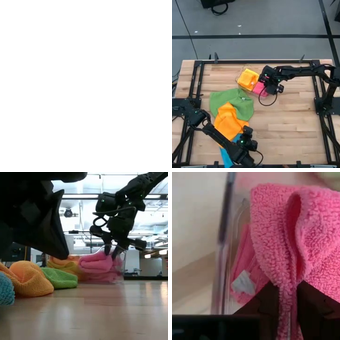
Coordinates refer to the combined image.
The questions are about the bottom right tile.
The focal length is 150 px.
Prompt: Operator question: how far should I jog the arm left/right and up/down to center on the pink towel at (x=312, y=242)? No need to be exact. Spell it out.
Response: right one centimetre, up three centimetres

Prompt: From this vantage point, how far off is the pink towel at (x=312, y=242)? No need to be exact. Spell it out.
Response: nine centimetres

